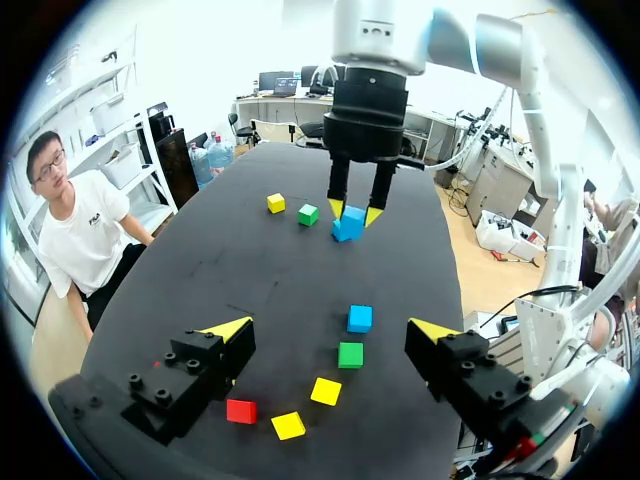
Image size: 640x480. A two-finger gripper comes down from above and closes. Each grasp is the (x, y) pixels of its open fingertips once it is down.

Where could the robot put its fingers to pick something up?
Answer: [[340, 320], [375, 323]]

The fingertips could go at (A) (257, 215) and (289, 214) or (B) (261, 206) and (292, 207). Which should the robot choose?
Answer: B

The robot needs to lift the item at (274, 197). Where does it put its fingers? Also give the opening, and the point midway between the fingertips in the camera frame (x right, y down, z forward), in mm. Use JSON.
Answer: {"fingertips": [[265, 210], [286, 202]], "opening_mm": 54, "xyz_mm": [-122, -87, 466]}

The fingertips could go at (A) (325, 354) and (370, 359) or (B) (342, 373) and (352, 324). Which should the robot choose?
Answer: A

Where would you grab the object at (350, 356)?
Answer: [[329, 357], [367, 357]]

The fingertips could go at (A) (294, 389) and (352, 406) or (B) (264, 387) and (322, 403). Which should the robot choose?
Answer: A

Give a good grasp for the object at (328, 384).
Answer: [[306, 386], [344, 397]]

